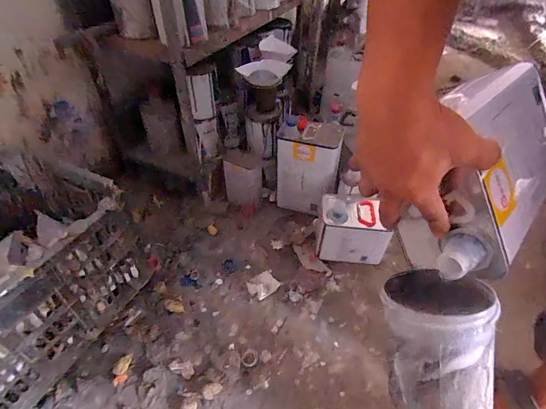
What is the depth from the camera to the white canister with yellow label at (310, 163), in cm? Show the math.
Edges: (310, 121), (310, 214)
Actual size across the view ≈ 26.5 cm
Apparent size = 214 - 121 = 93 px
Focal length ≈ 330 px
Depth = focal length * actual size / apparent size = 330 * 26.5 / 93 = 94.0 cm
